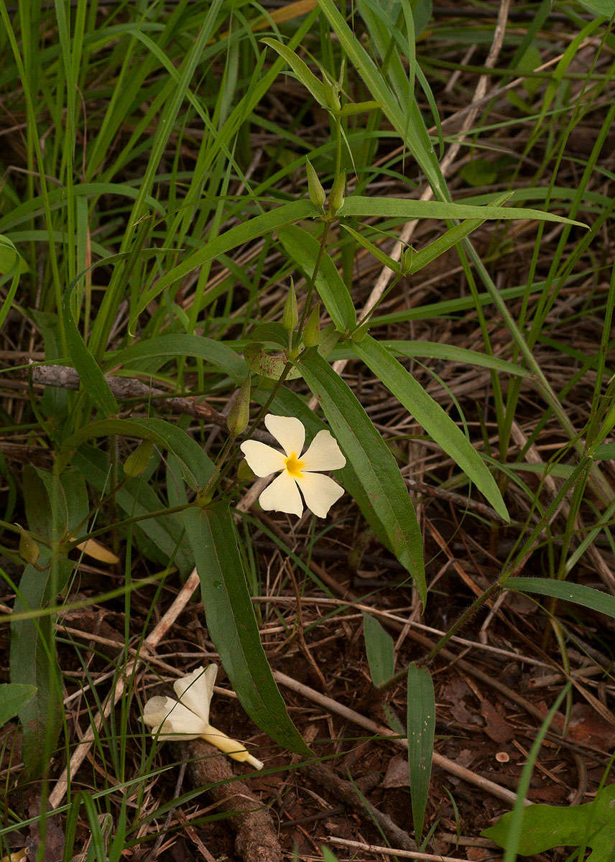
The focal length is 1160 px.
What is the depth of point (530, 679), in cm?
49.9
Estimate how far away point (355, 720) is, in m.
0.467
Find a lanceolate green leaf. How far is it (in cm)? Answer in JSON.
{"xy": [368, 462], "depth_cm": 42.4}
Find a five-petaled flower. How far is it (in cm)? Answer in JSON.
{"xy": [192, 715], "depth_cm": 43.8}
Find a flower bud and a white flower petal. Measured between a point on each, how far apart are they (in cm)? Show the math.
Flower bud: pixel (240, 410), depth: about 41.6 cm
White flower petal: pixel (172, 719), depth: about 43.1 cm
Offset in the image plane: about 11.7 cm
Depth offset = 43.1 - 41.6 = 1.5 cm
Straight-line distance = sqrt(offset in the image plane^2 + depth offset^2) = sqrt(11.7^2 + 1.5^2) = 11.8 cm
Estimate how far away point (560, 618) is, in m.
0.520
